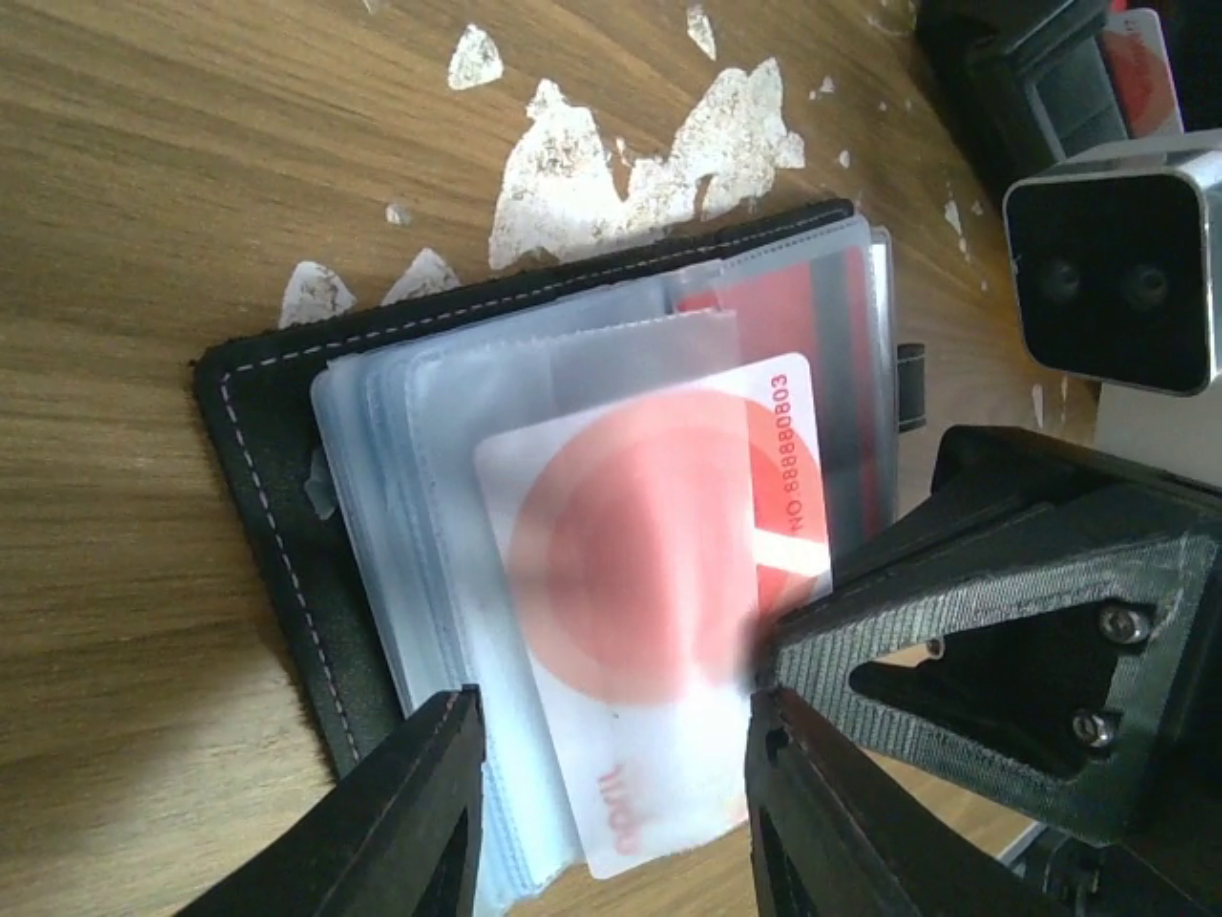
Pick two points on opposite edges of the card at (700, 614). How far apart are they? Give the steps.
Physical span ≈ 5.3 cm
Opposite edges: (531, 662), (829, 578)
Span in pixels = √((829 - 531)² + (662 - 578)²) = 310 px
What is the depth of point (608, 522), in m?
0.11
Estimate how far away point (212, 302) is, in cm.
9.5
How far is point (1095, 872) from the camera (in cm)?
41.1
